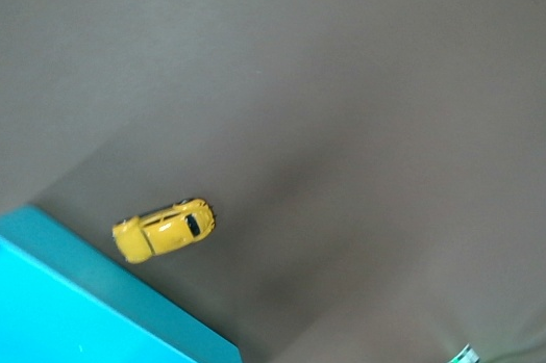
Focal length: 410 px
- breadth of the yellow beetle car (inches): 1.8
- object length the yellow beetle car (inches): 4.2
